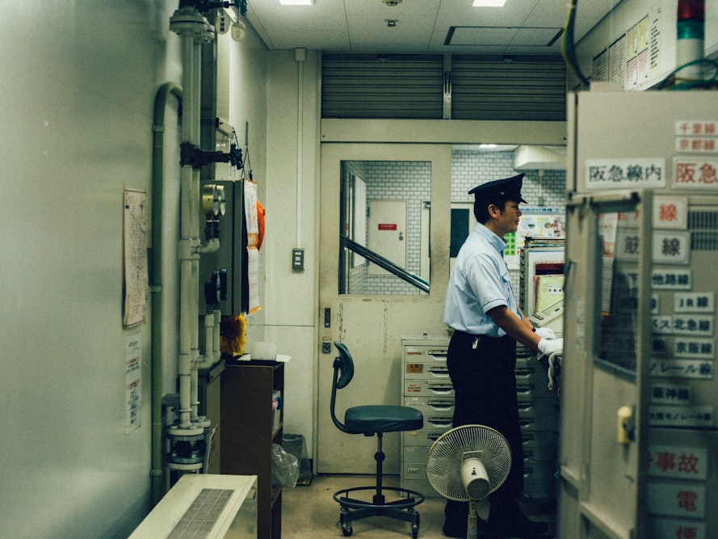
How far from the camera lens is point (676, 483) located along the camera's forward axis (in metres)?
1.67

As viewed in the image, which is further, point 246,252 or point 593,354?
point 246,252

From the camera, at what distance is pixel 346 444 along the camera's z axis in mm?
4683

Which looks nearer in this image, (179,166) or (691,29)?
(691,29)

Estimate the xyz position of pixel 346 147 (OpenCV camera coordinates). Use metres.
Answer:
(-0.08, -0.83, 4.65)

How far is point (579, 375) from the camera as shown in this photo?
182cm

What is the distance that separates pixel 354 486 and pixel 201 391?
1983 mm

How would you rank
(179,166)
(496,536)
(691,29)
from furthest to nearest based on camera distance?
(496,536) → (179,166) → (691,29)

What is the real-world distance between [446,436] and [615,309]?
3.52 feet

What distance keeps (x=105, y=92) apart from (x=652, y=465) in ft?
6.06

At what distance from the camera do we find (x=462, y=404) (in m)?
3.47

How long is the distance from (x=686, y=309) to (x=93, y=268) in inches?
64.1

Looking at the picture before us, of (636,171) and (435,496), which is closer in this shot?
(636,171)

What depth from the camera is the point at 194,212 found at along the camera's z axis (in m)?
2.55

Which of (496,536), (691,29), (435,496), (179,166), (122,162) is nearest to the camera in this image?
(691,29)

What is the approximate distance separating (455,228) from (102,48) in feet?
10.8

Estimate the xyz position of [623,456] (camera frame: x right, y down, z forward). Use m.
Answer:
(0.61, 0.43, 1.59)

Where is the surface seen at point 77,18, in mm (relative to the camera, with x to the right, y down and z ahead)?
(-789, -702, 1916)

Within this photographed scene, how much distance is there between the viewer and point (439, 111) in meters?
4.67

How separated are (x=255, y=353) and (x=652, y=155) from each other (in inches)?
83.5

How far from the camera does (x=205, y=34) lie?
2520 mm

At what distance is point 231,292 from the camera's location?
2.80 meters

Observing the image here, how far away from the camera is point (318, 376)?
185 inches
